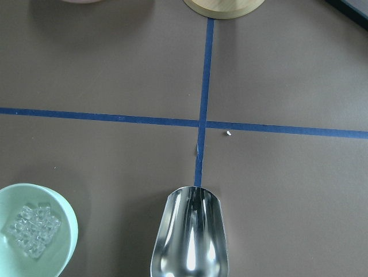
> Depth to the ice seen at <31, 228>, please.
38.3 cm
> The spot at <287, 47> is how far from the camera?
38.3 cm
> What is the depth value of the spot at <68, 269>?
38.5 cm
